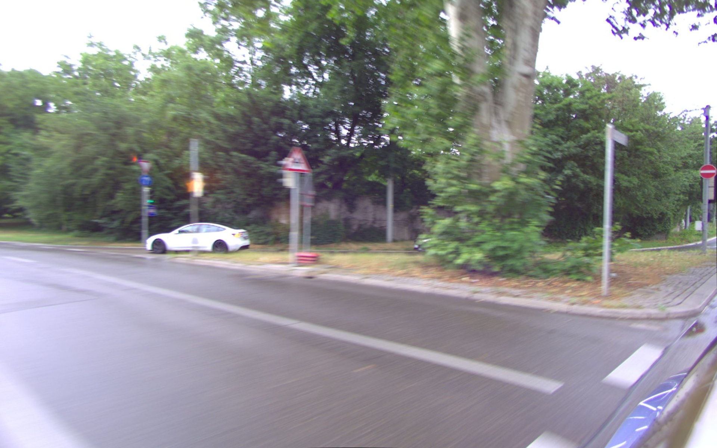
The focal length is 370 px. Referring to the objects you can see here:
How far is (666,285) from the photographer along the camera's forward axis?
758 centimetres

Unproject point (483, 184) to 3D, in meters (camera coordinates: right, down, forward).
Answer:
(3.18, -0.83, 9.05)

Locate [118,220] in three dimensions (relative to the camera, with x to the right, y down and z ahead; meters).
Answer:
(-14.30, 0.02, 22.57)

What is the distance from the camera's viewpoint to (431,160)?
376 inches

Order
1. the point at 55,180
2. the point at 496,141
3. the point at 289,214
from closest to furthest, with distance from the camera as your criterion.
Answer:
the point at 496,141 < the point at 289,214 < the point at 55,180

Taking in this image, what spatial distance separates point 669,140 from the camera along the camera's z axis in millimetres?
27270

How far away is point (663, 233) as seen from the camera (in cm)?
2949

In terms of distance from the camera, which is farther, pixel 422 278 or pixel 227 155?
pixel 227 155

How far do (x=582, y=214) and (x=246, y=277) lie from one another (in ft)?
75.7

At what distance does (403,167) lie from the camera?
24.7 meters

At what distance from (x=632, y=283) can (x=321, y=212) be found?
597 inches

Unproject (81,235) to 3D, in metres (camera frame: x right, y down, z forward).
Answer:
(-19.55, 1.09, 26.60)

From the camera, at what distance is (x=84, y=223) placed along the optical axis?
27084 millimetres

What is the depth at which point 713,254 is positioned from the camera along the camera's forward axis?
13.9m

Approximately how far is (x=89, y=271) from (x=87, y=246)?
11678 mm

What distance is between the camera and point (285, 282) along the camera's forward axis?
9085 mm

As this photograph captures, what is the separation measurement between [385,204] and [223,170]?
1007 centimetres

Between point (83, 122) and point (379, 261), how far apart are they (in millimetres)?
24547

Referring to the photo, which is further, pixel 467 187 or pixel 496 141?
pixel 467 187

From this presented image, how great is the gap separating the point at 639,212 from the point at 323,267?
28.4 metres

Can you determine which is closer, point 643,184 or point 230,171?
point 230,171

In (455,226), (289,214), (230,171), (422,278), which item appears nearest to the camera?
(422,278)

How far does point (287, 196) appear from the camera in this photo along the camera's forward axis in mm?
19976
